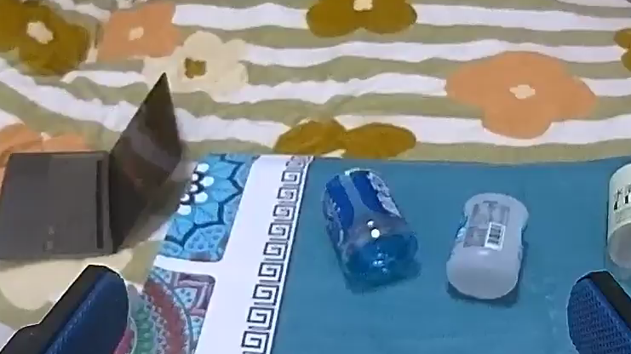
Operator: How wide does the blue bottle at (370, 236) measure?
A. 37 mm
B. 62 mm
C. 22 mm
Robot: B
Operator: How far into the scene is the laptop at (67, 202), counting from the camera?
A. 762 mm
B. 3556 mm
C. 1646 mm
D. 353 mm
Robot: A
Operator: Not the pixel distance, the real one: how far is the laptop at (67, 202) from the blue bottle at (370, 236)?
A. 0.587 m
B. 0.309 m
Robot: A
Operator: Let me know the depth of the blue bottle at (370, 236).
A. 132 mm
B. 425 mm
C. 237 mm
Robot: B
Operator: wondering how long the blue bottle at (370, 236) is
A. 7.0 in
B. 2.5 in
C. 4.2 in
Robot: C
